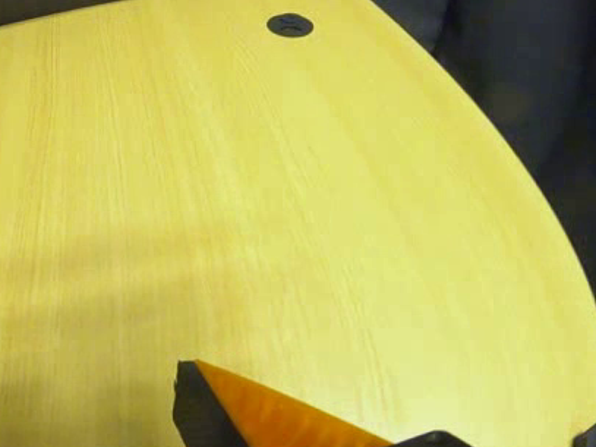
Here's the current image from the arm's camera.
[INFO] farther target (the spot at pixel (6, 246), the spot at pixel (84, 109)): The spot at pixel (84, 109)
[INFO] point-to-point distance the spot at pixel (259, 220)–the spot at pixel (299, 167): 7 centimetres
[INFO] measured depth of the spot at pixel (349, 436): 11 centimetres
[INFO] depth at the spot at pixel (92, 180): 36 centimetres
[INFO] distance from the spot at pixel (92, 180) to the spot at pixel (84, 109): 11 centimetres
